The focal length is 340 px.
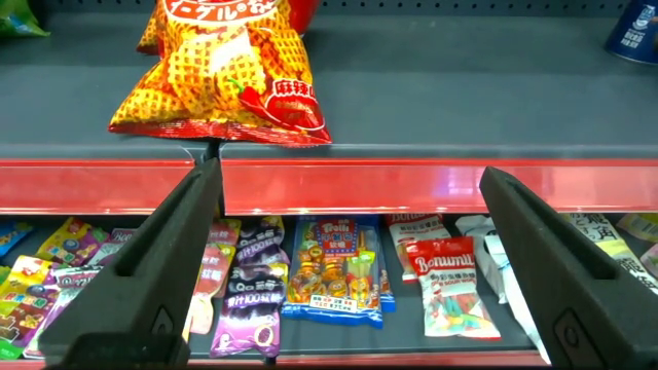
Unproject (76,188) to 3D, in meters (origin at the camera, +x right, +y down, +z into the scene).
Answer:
(-0.177, -0.002, 0.238)

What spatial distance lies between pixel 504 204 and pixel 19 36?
511 millimetres

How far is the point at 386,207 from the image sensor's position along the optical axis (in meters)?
0.247

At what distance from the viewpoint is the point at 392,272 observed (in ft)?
1.957

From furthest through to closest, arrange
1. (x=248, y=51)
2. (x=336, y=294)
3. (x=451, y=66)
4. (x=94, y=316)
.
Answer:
(x=336, y=294), (x=451, y=66), (x=248, y=51), (x=94, y=316)

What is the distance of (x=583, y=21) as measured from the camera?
17.97 inches

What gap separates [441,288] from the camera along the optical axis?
1.878ft

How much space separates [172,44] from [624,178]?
331 millimetres

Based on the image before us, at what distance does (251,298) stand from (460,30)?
493 millimetres

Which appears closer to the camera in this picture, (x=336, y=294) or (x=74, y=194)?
(x=74, y=194)

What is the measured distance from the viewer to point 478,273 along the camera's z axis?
0.602m

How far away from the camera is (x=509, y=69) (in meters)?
0.348

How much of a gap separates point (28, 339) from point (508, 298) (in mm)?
764

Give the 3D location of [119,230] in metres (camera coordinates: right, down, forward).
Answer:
(-0.407, 0.076, 0.662)

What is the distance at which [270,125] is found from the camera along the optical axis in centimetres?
23.0

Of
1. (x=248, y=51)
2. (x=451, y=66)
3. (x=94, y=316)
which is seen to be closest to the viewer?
(x=94, y=316)

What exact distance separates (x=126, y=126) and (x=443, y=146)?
0.223 metres

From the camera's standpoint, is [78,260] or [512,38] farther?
[78,260]

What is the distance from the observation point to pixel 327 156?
23.6 cm

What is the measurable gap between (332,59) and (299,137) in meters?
0.160

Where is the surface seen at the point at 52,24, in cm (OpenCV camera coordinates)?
(-33.3, -20.3, 41.0)

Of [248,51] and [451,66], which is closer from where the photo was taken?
[248,51]

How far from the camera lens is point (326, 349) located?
510 millimetres
